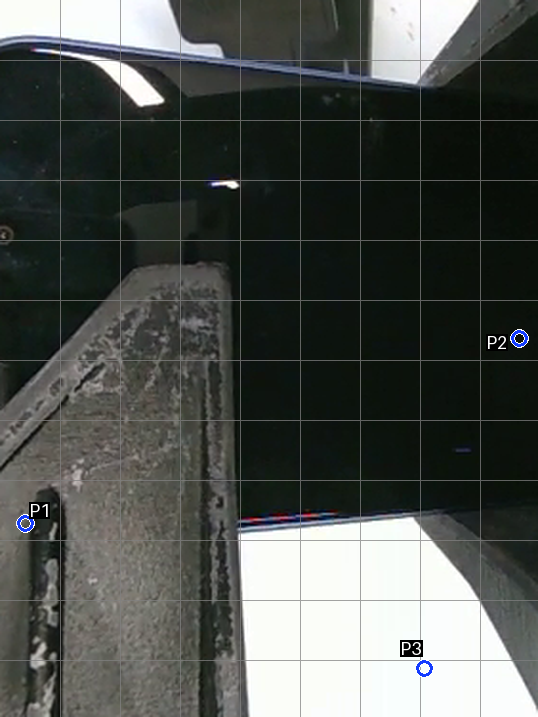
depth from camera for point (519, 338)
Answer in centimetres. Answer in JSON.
{"answer_cm": 12.4}
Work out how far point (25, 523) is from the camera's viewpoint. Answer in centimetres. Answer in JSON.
{"answer_cm": 9.9}
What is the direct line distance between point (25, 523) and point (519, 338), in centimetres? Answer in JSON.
{"answer_cm": 8.1}
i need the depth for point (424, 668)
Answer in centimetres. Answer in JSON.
{"answer_cm": 41.4}
